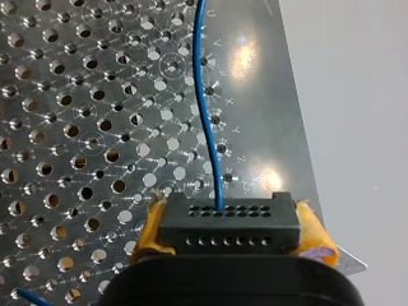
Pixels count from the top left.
The photo places the spot at 55,237 at a depth of 23.9 cm.
The photo places the spot at 5,207 at a depth of 23.6 cm.
The estimated depth of the spot at 108,274 from the camera is 24.2 cm.
A straight line from the spot at 365,158 to the spot at 5,207 would be 24.8 cm long.
